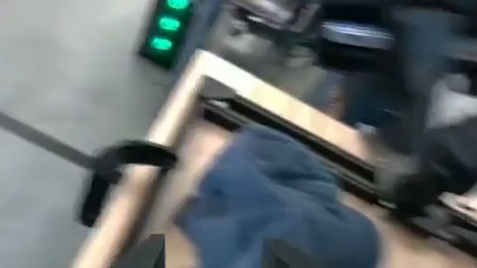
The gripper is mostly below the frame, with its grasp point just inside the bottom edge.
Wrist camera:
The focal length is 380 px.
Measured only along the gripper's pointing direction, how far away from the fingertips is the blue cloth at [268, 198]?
It's 26.8 cm.

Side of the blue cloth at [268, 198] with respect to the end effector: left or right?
Hmm, right.

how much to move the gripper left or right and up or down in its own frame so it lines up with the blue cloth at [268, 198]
The gripper should go 7.1 cm right and 8.5 cm down.

